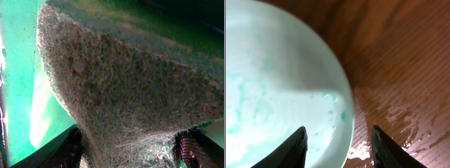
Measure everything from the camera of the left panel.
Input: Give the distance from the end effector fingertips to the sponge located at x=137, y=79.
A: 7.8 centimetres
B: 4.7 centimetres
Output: B
